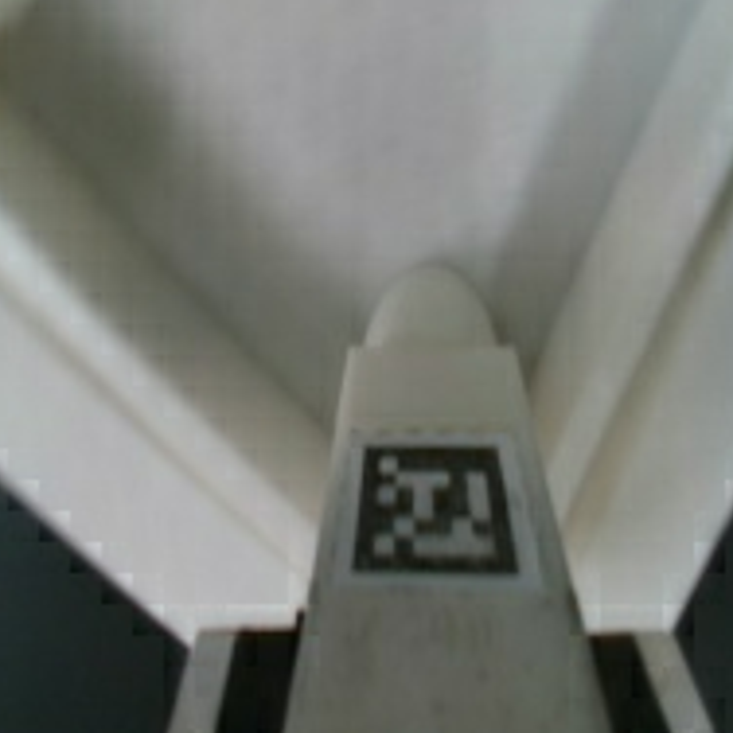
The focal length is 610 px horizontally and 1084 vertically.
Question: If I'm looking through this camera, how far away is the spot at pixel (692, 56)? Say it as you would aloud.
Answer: Twelve centimetres

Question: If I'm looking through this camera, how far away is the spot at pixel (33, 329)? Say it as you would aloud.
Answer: Twelve centimetres

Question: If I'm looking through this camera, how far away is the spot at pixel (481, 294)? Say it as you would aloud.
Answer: Fourteen centimetres

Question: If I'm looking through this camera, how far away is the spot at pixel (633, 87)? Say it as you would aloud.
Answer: Thirteen centimetres

